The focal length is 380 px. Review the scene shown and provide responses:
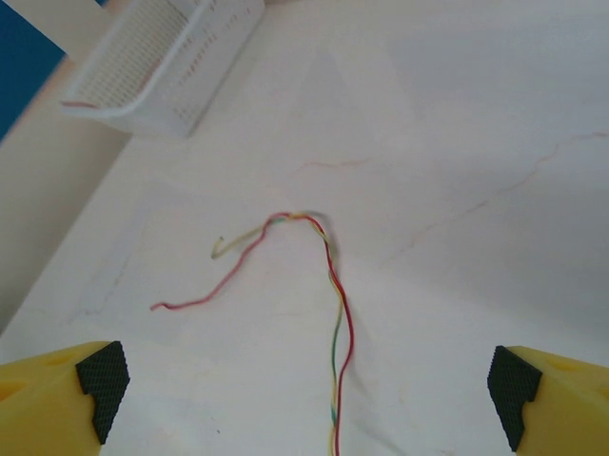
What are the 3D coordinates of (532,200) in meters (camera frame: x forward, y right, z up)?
(0.281, 0.174, 0.021)

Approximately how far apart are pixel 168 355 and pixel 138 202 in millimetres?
256

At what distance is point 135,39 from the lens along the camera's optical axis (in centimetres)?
66.3

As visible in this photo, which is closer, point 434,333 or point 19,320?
point 434,333

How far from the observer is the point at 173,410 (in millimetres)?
353

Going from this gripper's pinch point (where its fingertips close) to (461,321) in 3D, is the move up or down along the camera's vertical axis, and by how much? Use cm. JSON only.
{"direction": "down", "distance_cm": 3.4}

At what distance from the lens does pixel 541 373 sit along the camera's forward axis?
0.075 meters

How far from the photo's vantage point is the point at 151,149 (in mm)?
601

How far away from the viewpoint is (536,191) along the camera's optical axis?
0.283 metres

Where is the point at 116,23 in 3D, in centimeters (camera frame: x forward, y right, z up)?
(64.0, -32.2, 35.5)

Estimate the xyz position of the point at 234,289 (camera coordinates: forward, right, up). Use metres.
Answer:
(0.384, -0.070, -0.063)

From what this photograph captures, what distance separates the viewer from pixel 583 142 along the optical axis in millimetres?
282

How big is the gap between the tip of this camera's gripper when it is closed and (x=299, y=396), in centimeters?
23.1

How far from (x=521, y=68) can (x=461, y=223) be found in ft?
0.533

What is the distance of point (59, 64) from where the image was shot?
0.623 meters

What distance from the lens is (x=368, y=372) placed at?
28.3 cm

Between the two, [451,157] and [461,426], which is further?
[451,157]

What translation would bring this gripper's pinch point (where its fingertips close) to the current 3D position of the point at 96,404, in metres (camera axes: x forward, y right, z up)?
(-0.011, -0.048, -0.006)

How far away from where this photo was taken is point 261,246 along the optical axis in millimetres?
393

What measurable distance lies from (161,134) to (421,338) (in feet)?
1.537

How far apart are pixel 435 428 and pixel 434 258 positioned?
0.400 feet

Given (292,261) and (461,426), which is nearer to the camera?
(461,426)

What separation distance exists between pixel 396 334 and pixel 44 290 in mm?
549

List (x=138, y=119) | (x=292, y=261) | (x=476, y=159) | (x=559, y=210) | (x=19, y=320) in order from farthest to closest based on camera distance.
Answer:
(x=19, y=320) → (x=138, y=119) → (x=292, y=261) → (x=476, y=159) → (x=559, y=210)

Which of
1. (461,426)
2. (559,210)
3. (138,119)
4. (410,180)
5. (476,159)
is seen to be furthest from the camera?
(138,119)

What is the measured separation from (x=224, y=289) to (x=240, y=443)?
0.477 feet

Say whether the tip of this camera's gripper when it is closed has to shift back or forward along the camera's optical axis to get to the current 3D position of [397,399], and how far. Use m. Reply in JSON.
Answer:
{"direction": "forward", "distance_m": 0.171}
